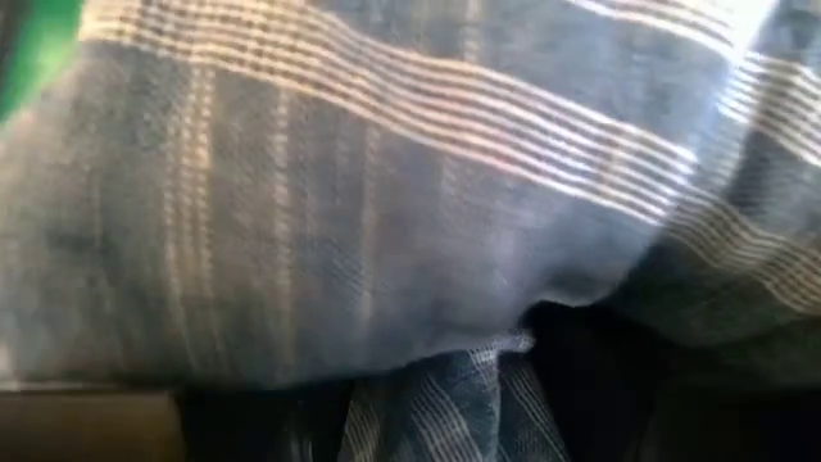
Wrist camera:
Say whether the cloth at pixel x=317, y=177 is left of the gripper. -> yes
